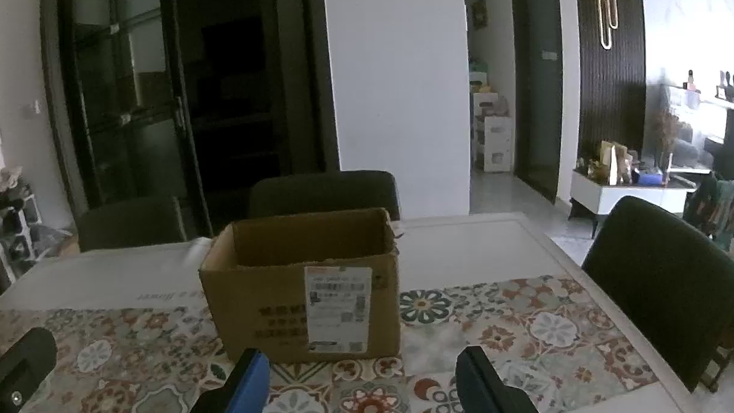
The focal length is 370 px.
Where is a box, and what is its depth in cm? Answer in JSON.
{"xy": [290, 285], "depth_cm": 41.8}
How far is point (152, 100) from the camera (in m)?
1.561
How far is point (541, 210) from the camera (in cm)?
276.5
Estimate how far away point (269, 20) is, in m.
1.483
